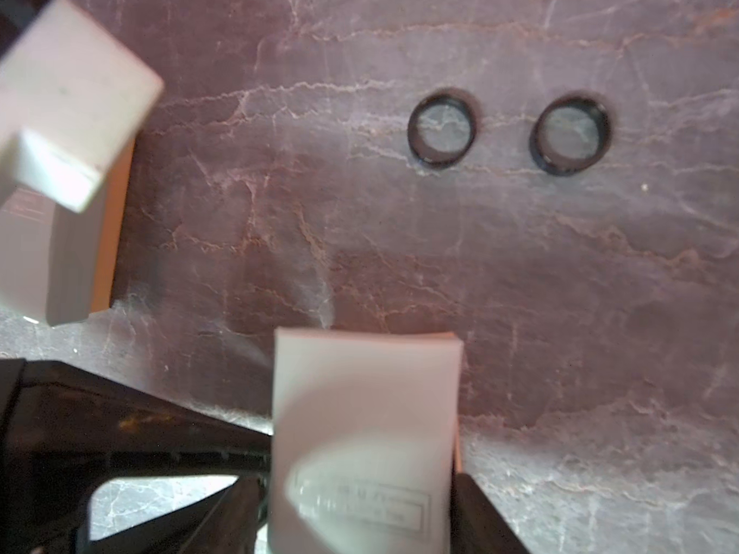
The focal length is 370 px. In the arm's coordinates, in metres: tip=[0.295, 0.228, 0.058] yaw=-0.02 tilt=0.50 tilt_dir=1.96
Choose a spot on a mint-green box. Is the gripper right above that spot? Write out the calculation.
Mint-green box: pixel (363, 480)
Spot straight below the gripper: (348, 500)
Offset right in the image: about 0.005 m
Offset up in the image: about 0.007 m
Image right, in the arm's axes = (cos(yaw), sin(yaw)) = (cos(-0.02), sin(-0.02)) = (1.000, -0.020)
Image up, in the arm's axes = (-sin(yaw), cos(yaw)) = (0.020, 1.000)
Move = offset right * image right + offset up * image up = 0.005 * (1.000, -0.020) + 0.007 * (0.020, 1.000) = (0.005, 0.007) m
Target = tip + move = (0.295, 0.228) + (0.005, 0.007) = (0.300, 0.235) m
Distance to move = sqrt(0.005^2 + 0.007^2) = 0.009 m
Lined up (within 0.02 m)? 0.009 < 0.02, so yes
